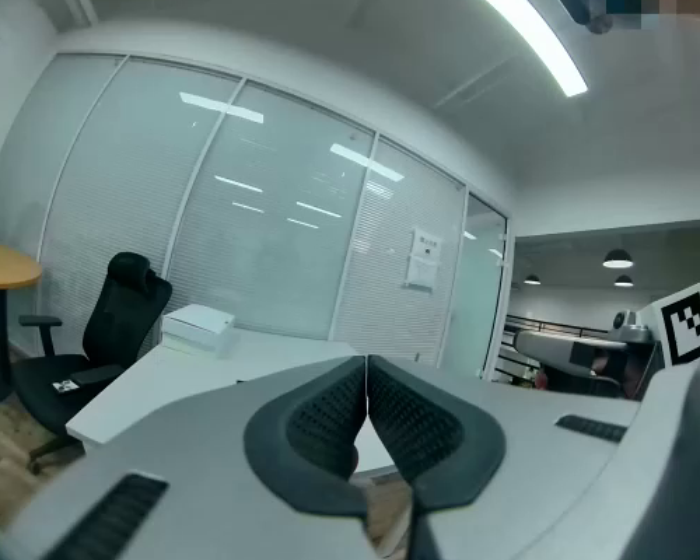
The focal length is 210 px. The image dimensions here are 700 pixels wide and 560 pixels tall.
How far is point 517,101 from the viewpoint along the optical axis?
152.2 centimetres

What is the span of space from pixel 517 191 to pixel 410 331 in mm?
2608

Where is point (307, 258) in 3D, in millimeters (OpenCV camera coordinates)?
(-291, -144, 1423)

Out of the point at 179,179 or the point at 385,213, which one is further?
the point at 385,213

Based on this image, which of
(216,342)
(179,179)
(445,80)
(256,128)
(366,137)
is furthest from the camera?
(445,80)

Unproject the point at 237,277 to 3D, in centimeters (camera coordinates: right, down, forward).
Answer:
(-71.1, -0.1, 127.1)

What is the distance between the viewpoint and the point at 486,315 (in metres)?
2.330

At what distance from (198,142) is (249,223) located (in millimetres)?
665

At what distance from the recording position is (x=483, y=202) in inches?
83.13

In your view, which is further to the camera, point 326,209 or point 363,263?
point 363,263

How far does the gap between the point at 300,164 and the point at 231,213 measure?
570mm

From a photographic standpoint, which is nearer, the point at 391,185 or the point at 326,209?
the point at 326,209

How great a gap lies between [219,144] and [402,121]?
1.556 meters

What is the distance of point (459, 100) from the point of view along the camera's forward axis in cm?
168.3

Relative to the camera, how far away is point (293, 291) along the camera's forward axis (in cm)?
141.1

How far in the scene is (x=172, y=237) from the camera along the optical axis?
1.084m

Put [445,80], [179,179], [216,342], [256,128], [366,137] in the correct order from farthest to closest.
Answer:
[445,80], [366,137], [256,128], [179,179], [216,342]

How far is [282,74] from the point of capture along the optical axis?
3.797ft

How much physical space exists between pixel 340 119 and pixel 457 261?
1.684m

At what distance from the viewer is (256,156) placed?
1218 mm

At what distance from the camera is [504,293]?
2.372 m

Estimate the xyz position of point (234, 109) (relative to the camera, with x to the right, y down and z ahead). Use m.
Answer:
(-0.832, -1.147, 1.103)

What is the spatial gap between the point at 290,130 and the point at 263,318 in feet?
4.311
